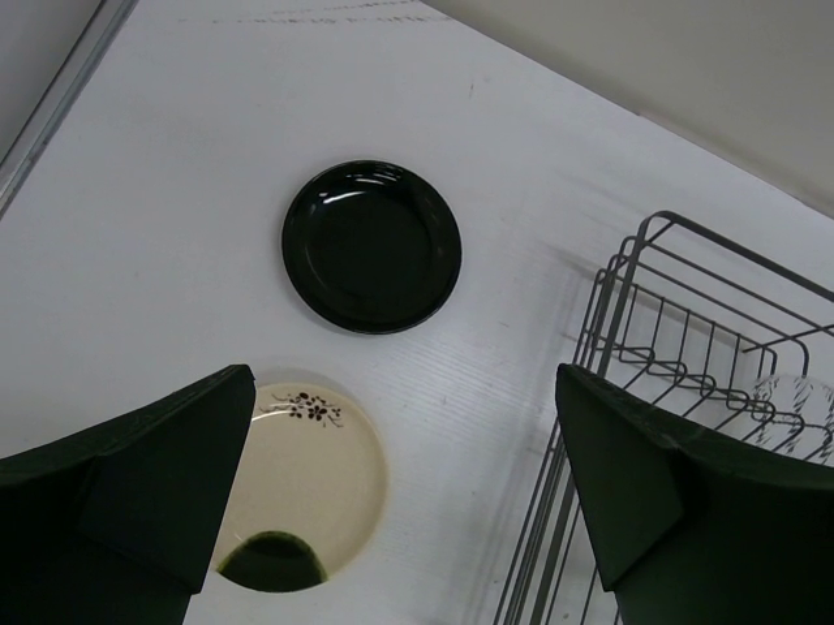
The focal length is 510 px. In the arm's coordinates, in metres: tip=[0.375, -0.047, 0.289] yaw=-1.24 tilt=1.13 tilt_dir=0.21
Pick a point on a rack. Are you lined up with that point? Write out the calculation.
Rack: pixel (684, 331)
Where the gripper would land if lowered straight down: (327, 413)
Error right in the image ≈ 0.347 m
Error up in the image ≈ 0.082 m
Image right, in the arm's axes = (cos(yaw), sin(yaw)) = (cos(-1.24), sin(-1.24)) = (0.325, -0.946)
Image up, in the arm's axes = (-sin(yaw), cos(yaw)) = (0.946, 0.325)
Move = error right × image right + error up × image up = 0.347 × (0.325, -0.946) + 0.082 × (0.946, 0.325) = (0.190, -0.302) m
Goal = tip + move = (0.375, -0.047) + (0.190, -0.302) = (0.565, -0.349) m
Length of the move = √(0.190² + (-0.302)²) = 0.357 m
Lined up (within 0.02 m)? 0.357 ≥ 0.02, so no
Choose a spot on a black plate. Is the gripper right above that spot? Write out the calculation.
Black plate: pixel (372, 237)
Where the gripper would land if lowered straight down: (327, 413)
Error right in the image ≈ 0.033 m
Error up in the image ≈ 0.147 m
Image right, in the arm's axes = (cos(yaw), sin(yaw)) = (cos(-1.24), sin(-1.24)) = (0.325, -0.946)
Image up, in the arm's axes = (-sin(yaw), cos(yaw)) = (0.946, 0.325)
Move = error right × image right + error up × image up = 0.033 × (0.325, -0.946) + 0.147 × (0.946, 0.325) = (0.150, 0.017) m
Goal = tip + move = (0.375, -0.047) + (0.150, 0.017) = (0.525, -0.030) m
Length of the move = √(0.150² + 0.017²) = 0.151 m
Lined up (within 0.02 m)? 0.151 ≥ 0.02, so no
